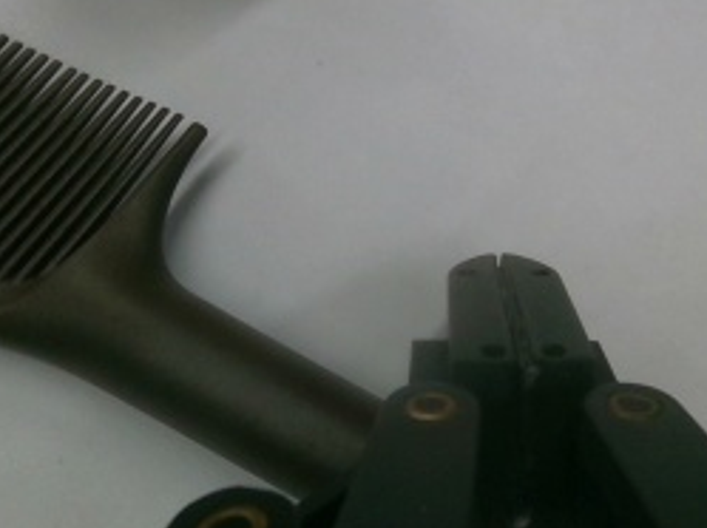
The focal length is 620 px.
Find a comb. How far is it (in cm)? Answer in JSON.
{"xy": [9, 163], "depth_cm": 10.7}
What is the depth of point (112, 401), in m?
0.098
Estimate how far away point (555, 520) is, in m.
0.078
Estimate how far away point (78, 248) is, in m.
0.100
